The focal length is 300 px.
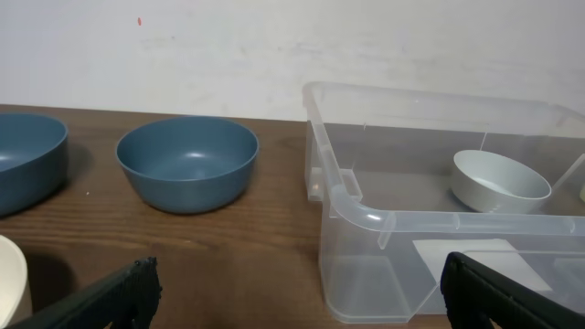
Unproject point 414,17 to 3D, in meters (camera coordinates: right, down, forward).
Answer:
(0.210, -0.258, 0.515)

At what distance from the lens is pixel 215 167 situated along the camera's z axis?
1.372 feet

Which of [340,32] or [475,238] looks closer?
[475,238]

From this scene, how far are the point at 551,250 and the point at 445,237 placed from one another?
79mm

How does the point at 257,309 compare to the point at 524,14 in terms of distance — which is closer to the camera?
the point at 257,309

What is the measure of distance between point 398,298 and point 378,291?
0.069 feet

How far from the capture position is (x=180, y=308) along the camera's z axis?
24.7 centimetres

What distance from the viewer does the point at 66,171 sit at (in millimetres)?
366

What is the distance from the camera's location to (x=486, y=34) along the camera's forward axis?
534 millimetres

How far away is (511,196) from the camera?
34.6cm

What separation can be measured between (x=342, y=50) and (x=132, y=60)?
38.1cm

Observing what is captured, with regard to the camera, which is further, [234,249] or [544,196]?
[544,196]

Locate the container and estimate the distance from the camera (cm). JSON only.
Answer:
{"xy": [360, 210], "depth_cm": 18.1}

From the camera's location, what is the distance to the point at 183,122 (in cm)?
41.8

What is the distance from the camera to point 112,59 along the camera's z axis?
0.533 meters

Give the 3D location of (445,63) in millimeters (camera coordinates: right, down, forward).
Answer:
(287, -193, 560)

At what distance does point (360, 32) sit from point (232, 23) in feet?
0.736

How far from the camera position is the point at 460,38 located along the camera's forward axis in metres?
0.536
